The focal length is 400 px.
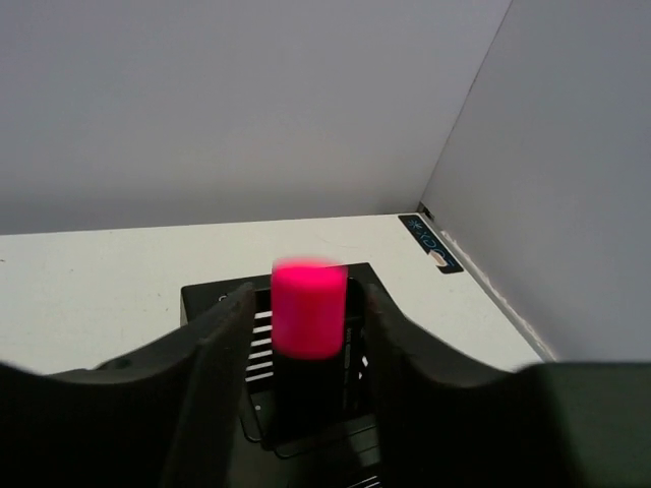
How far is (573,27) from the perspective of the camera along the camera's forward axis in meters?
0.38

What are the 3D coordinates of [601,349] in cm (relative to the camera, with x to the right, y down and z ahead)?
(26.4, 9.5, 37.7)

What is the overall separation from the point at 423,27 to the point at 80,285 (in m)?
0.41

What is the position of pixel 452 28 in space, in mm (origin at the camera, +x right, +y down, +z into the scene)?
(136, -238, 425)

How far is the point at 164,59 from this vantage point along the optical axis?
1.108 ft

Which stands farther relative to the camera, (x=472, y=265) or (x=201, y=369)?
(x=472, y=265)

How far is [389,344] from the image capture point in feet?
0.30

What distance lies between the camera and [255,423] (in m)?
0.15

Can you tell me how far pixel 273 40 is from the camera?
0.36 m

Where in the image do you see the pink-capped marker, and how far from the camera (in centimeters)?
(308,320), 14.4 centimeters

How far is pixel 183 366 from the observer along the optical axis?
2.99 inches

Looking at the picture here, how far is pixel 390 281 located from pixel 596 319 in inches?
7.90

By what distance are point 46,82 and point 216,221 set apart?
0.21 m

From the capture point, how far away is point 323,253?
17.11 inches

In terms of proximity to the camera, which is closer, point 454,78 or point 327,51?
point 327,51

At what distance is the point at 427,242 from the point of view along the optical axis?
500 millimetres

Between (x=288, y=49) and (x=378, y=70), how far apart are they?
0.11 metres

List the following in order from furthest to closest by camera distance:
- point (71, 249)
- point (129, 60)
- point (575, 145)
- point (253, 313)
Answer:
point (575, 145) → point (71, 249) → point (129, 60) → point (253, 313)
